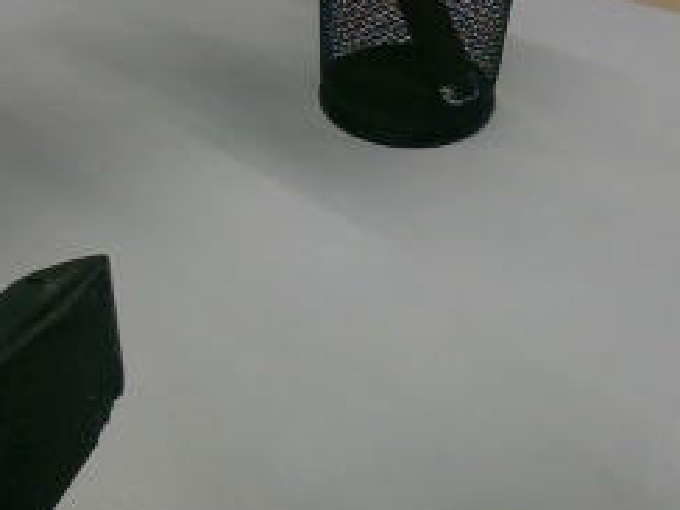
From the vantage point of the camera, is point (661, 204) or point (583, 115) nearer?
point (661, 204)

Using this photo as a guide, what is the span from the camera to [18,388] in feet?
0.215

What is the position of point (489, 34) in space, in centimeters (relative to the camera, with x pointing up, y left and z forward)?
(8.8, -6.0, 23.7)

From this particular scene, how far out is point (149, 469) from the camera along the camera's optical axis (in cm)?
16.6

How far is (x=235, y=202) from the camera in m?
0.240

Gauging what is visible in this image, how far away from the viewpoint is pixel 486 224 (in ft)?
0.756

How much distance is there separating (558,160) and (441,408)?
133 mm

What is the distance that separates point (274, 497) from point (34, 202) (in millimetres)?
156

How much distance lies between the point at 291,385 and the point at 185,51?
21.4 centimetres

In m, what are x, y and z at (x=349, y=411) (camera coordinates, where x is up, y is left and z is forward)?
(-0.045, -0.003, 0.178)

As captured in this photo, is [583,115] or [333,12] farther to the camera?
[583,115]

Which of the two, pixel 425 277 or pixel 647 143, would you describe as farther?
pixel 647 143

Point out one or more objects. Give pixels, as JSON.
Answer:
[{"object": "black mesh cup", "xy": [413, 59]}]

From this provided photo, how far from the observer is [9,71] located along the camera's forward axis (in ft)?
1.012

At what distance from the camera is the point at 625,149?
26.3 cm

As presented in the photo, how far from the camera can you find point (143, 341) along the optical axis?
0.640ft

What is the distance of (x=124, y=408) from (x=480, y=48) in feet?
0.607

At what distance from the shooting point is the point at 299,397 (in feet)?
0.594
